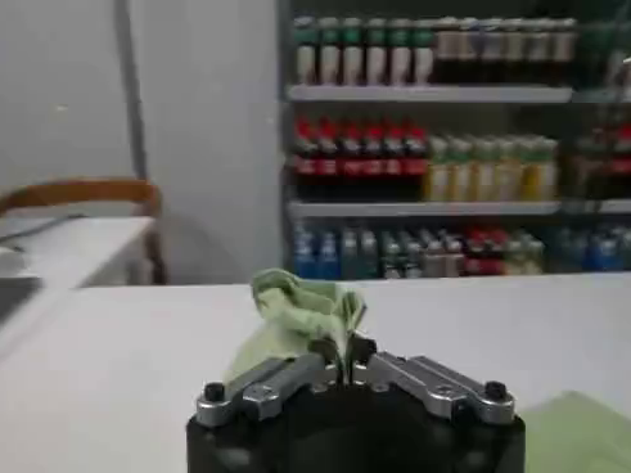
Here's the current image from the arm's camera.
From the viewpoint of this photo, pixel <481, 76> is 1.3 m away.
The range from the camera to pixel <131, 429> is 0.4 m.
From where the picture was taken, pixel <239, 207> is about 1.9 m away.
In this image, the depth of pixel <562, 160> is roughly 1.4 m.
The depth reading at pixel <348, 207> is 1.4 m.
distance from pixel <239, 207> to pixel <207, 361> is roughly 1.5 m
